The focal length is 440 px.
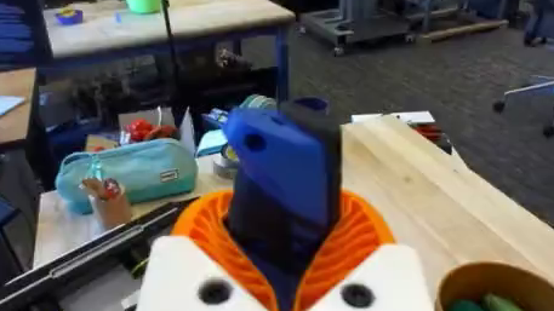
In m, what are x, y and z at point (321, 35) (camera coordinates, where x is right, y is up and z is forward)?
(0.417, 1.121, 4.191)

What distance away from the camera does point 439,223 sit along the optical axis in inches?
27.92

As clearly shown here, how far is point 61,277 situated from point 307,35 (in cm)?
443.0

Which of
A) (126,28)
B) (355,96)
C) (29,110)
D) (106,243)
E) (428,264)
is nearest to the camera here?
(106,243)

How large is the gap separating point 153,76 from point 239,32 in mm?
811

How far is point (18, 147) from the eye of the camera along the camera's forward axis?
1.271 metres

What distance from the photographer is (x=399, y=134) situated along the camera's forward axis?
95.5cm

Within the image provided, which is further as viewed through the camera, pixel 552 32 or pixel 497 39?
pixel 497 39

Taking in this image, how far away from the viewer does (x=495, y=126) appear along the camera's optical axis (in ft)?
8.969

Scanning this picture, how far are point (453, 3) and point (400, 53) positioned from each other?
1324mm

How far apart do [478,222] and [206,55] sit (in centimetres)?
215.0

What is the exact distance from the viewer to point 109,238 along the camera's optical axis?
26.5 centimetres

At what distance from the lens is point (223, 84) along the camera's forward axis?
2441 millimetres

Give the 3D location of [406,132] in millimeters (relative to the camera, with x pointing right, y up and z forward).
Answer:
(278, 49, 959)

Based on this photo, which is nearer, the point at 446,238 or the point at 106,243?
the point at 106,243

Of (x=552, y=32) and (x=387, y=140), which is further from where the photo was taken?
(x=552, y=32)

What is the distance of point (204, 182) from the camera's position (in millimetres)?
836

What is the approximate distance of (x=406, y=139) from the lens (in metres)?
0.934

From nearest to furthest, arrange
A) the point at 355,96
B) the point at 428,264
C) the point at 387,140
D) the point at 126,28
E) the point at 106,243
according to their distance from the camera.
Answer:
the point at 106,243 → the point at 428,264 → the point at 387,140 → the point at 126,28 → the point at 355,96

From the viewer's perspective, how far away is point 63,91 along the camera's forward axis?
8.870ft

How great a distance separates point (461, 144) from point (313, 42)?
6.790 ft

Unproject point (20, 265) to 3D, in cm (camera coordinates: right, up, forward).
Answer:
(-84.9, -36.5, 144.0)

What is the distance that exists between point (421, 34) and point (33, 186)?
3.558 metres
